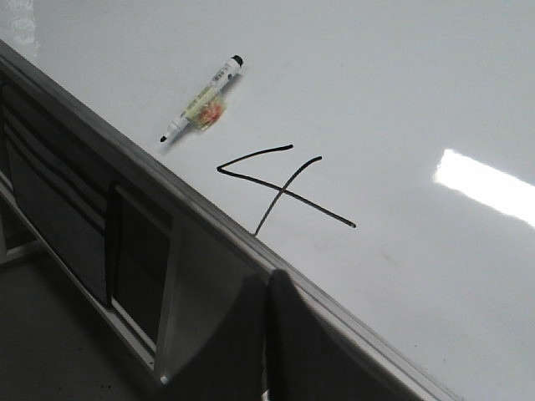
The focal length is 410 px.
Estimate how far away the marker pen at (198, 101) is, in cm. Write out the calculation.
Actual size ≈ 13.5 cm
Opposite edges: (162, 141), (241, 57)
Apparent size = √((241 − 162)² + (141 − 57)²) = 115 px
Depth = focal length × actual size / apparent size = 410 × 13.5 / 115 = 48.1 cm
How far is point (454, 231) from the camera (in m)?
0.355
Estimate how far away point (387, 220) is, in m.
0.375
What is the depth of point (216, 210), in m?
0.429
